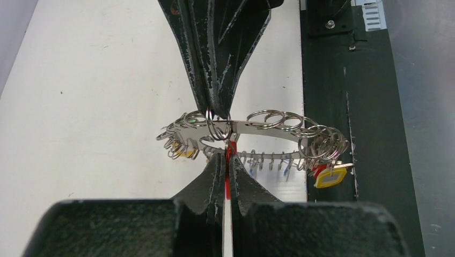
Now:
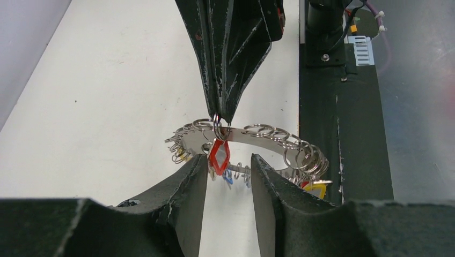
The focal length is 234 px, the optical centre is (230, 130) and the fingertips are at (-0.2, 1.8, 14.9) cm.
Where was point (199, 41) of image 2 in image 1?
[176, 16]
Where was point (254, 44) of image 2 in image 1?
[248, 14]
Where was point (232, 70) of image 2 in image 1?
[223, 51]
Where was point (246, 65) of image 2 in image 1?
[240, 42]
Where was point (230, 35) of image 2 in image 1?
[217, 4]
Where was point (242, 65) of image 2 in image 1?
[236, 43]
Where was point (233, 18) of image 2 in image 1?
out of view
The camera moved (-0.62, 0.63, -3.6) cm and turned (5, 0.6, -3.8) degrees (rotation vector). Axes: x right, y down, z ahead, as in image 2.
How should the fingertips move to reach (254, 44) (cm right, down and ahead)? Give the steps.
Same point in image 1: (248, 14)
Lens distortion: small
Without the rotation = (248, 14) rotated by (-5, -0.6, 3.8) degrees = (252, 40)
Parallax in y = 40 - 44 = -4 px, too small to triangulate
Depth ~ 18.8 cm
Right of the camera = (x - centre x) * depth / focal length = (254 - 230) * 18.8 / 234 = 1.9 cm
Down from the camera = (y - centre y) * depth / focal length = (44 - 130) * 18.8 / 234 = -6.9 cm
From the fingertips = (right, down, depth) - fingertips = (1.9, -6.9, 18.8) - (-0.2, 1.8, 14.9) = (2.1, -8.7, 3.9) cm
Between the fingers? no
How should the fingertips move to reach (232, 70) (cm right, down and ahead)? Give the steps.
Same point in image 1: (223, 51)
Lens distortion: small
Without the rotation = (223, 51) rotated by (-5, -0.6, 3.8) degrees = (225, 73)
Parallax in x = 225 - 232 = -7 px, too small to triangulate
Depth ~ 17.2 cm
Right of the camera = (x - centre x) * depth / focal length = (232 - 230) * 17.2 / 234 = 0.1 cm
Down from the camera = (y - centre y) * depth / focal length = (70 - 130) * 17.2 / 234 = -4.4 cm
From the fingertips = (right, down, depth) - fingertips = (0.1, -4.4, 17.2) - (-0.2, 1.8, 14.9) = (0.3, -6.2, 2.3) cm
Between the fingers? no
